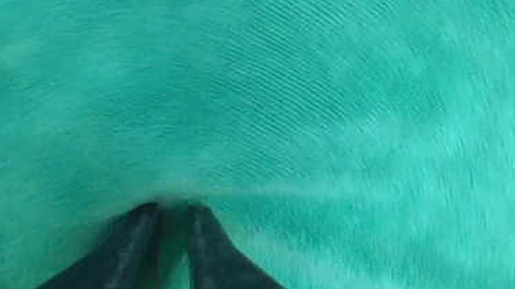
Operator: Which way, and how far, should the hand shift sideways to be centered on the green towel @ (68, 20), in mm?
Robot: 22 mm left.
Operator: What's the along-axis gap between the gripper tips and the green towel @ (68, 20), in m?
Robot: 0.021 m.
